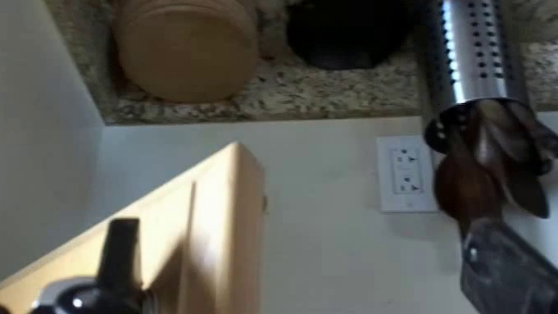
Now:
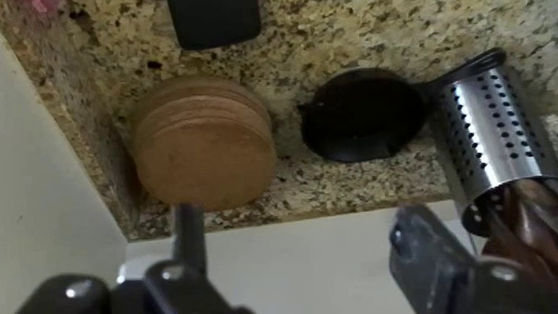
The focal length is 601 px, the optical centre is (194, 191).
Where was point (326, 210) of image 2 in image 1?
[300, 113]
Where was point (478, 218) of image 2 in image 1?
[441, 135]
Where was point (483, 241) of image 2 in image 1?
[441, 157]
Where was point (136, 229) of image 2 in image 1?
[114, 113]
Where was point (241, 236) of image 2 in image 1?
[214, 133]
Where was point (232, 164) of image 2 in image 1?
[213, 57]
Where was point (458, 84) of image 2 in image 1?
out of view
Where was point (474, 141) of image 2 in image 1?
[450, 57]
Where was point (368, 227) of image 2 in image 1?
[340, 137]
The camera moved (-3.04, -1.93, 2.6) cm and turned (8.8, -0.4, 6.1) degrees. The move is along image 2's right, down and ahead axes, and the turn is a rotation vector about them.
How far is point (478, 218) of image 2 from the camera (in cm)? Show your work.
Same point in image 1: (441, 135)
Lens distortion: small
Without the rotation = (441, 135) rotated by (-8.8, 0.4, -6.1) degrees = (442, 201)
Disparity in x = 442 - 478 = -36 px
Pixels from centre = 442 - 194 = 248 px
Depth = (focal length * move right - pixels from centre * move ahead) / disparity = (601 * (-3.04) - 248 * 2.6) / (-36) = (-1827.04 - 644.8) / (-36) = -2471.84 / (-36) = 68.7 cm
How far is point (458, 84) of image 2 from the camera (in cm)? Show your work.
Same point in image 1: out of view, so can't triangulate
Depth: about 73.5 cm
